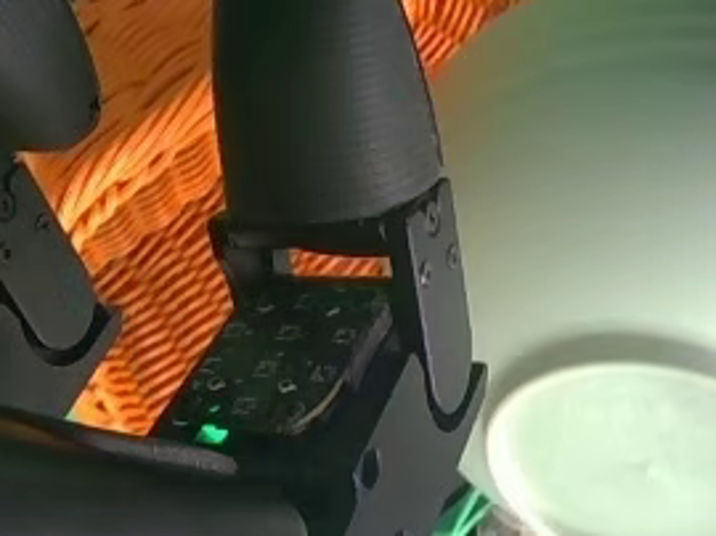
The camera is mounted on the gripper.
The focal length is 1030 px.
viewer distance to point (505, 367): 28.3 cm
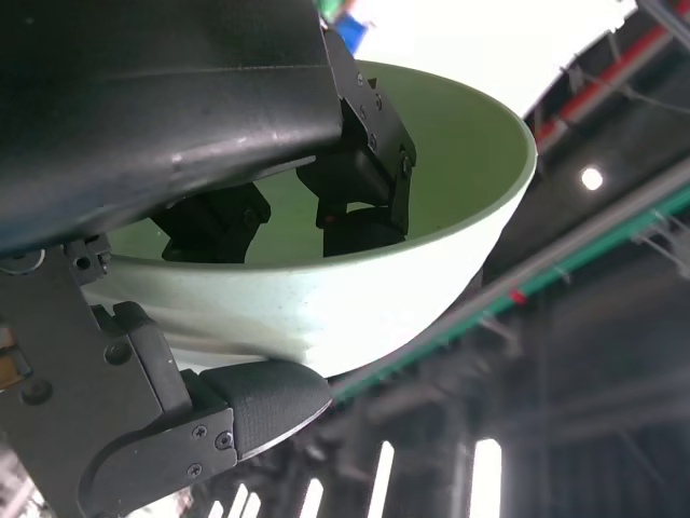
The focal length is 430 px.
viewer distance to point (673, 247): 265.8 cm
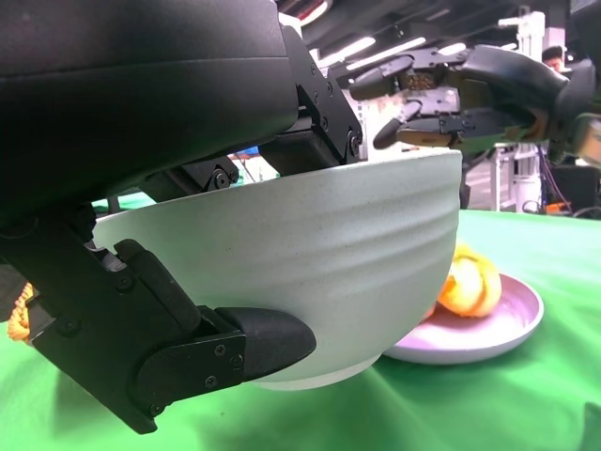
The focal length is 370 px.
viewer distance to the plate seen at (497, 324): 35.2 cm
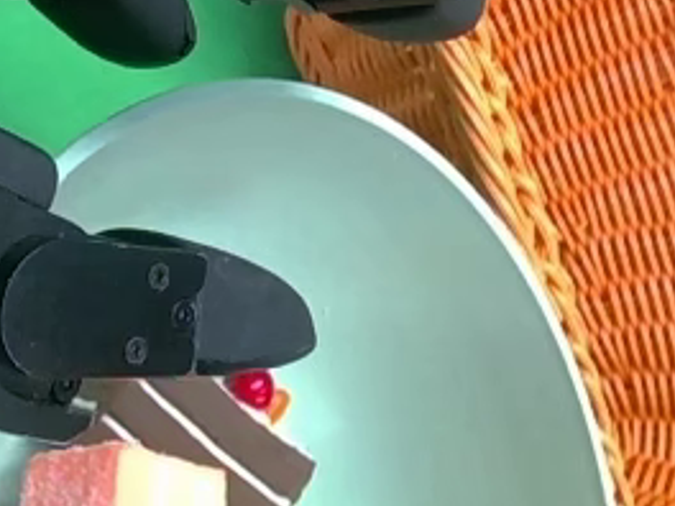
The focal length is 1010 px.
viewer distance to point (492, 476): 30.3 cm
